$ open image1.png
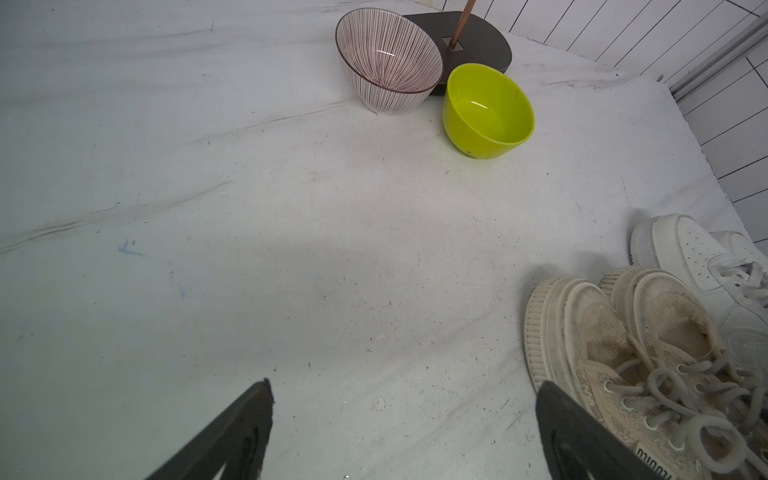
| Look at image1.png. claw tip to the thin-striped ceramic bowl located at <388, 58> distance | 33.7 cm |
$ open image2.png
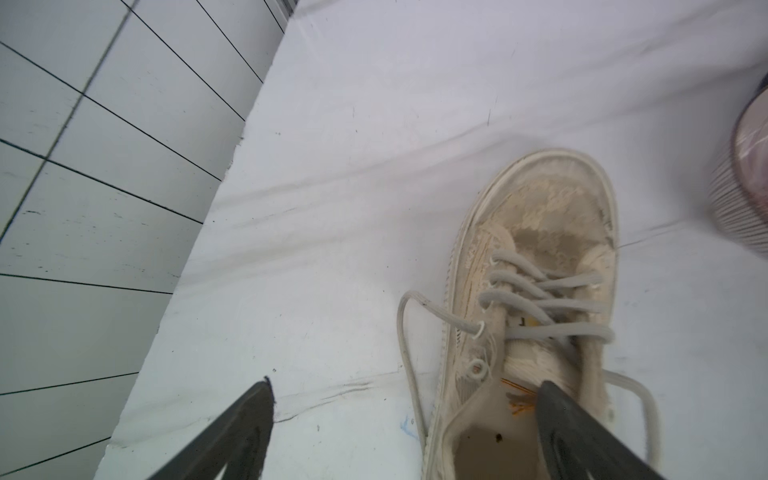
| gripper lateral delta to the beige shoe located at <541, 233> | right by 8.8 cm |
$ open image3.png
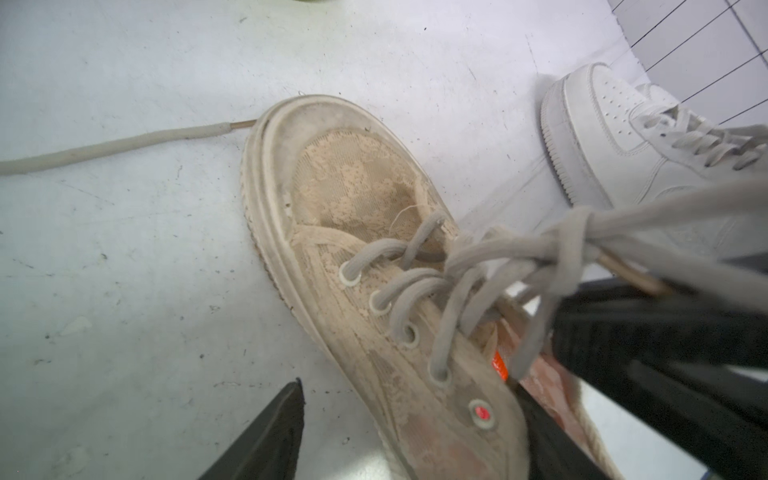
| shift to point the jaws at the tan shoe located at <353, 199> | left by 2.0 cm / up by 4.6 cm |
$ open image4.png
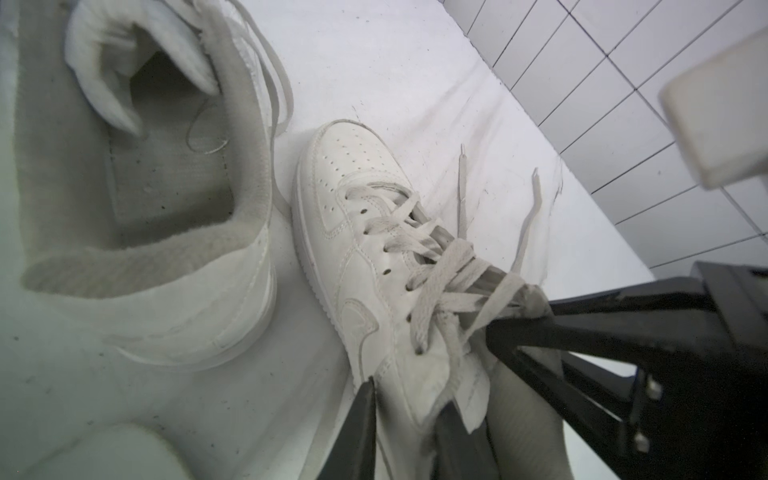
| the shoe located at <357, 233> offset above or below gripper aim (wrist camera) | up by 2.5 cm |
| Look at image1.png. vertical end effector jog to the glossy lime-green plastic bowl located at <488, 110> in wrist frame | up by 7.1 cm |
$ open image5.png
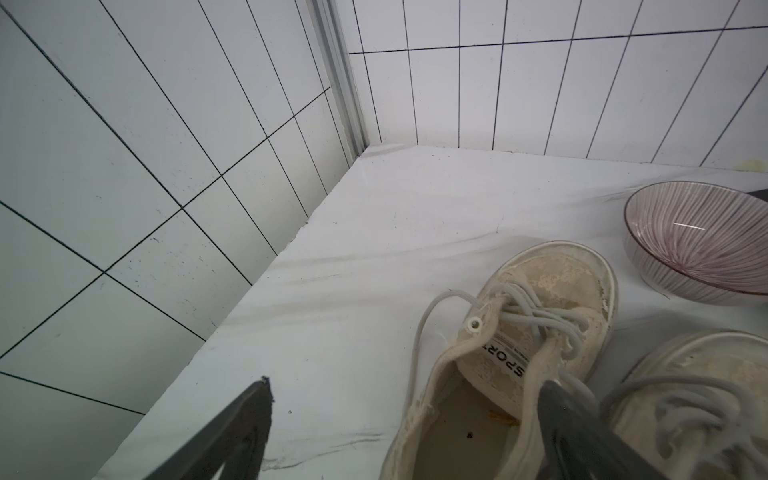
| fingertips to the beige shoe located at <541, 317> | 10.8 cm |
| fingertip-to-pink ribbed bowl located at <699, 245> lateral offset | right by 26.6 cm |
